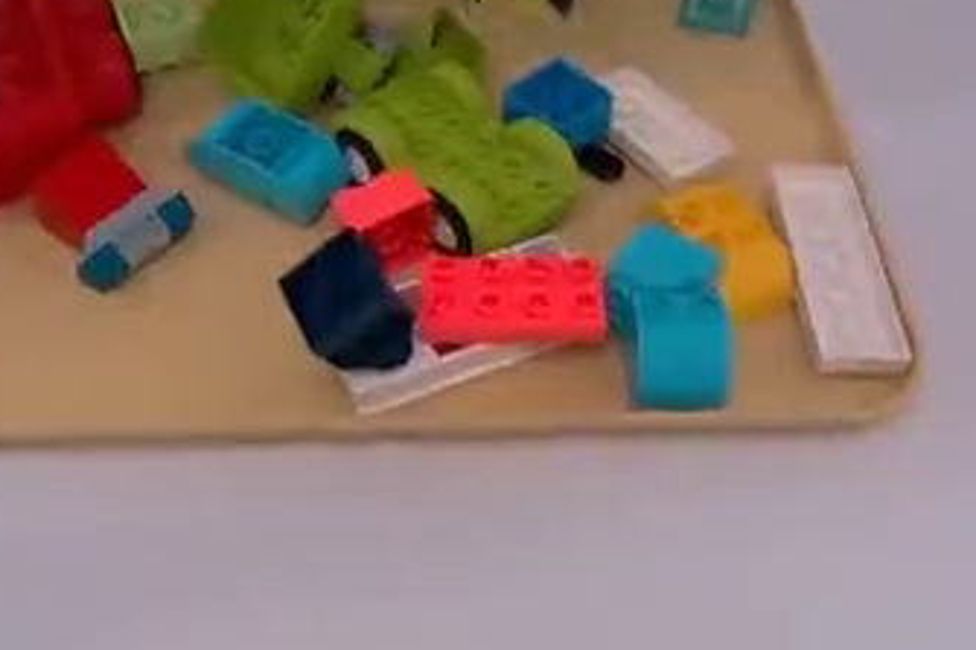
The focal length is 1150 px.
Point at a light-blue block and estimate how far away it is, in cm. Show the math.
Pixel: (257, 153)
Endpoints: (251, 199), (291, 118)
Span in the image = √((291 - 251)² + (199 - 118)²) = 90 px
Physical span ≈ 3.6 cm
Distance from the camera = focal length · physical span / span in the image = 1150 · 3.6 / 90 = 46.0 cm
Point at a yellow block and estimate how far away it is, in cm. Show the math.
Pixel: (718, 214)
Endpoints: (691, 188), (782, 309)
Span in the image = √((782 - 691)² + (309 - 188)²) = 151 px
Physical span ≈ 5.8 cm
Distance from the camera = focal length · physical span / span in the image = 1150 · 5.8 / 151 = 44.2 cm
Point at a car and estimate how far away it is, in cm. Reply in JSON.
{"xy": [502, 182], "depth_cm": 43.7}
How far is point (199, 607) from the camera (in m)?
0.355
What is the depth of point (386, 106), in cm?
46.0
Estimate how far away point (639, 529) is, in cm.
37.2
